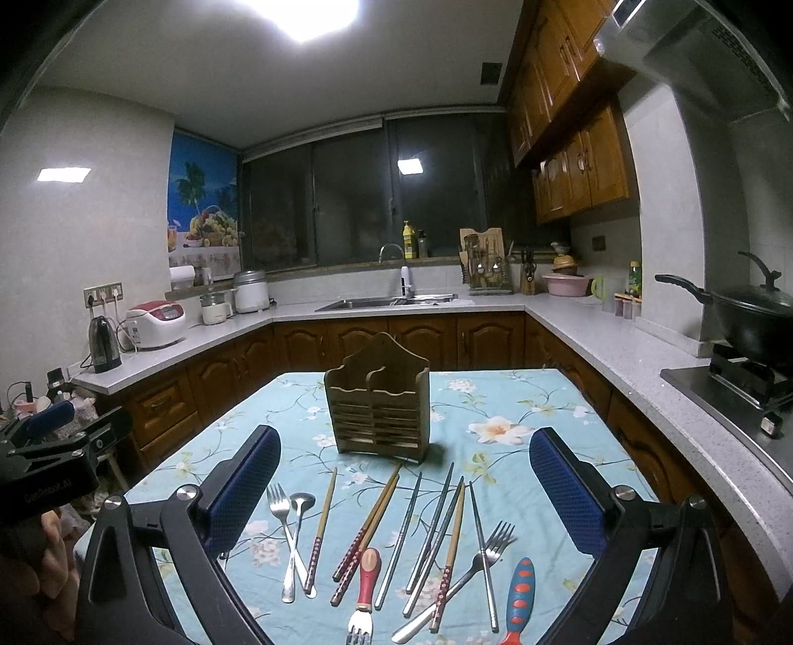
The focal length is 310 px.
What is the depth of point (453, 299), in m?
1.80
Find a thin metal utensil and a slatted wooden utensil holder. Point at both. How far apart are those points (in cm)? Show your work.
Thin metal utensil: at (411, 504), depth ≈ 34.8 cm
Slatted wooden utensil holder: at (378, 393), depth ≈ 42.4 cm
Gap across the image ≈ 14.1 cm
Depth gap = 42.4 - 34.8 = 7.6 cm
Straight-line distance = √(gap across the image² + depth gap²) = √(14.1² + 7.6²) = 16.0 cm
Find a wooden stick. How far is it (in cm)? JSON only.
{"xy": [328, 495], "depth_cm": 36.9}
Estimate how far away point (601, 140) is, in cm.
79.7
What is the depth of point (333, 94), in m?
1.52
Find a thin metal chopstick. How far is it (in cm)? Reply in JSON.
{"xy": [480, 536], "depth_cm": 28.2}
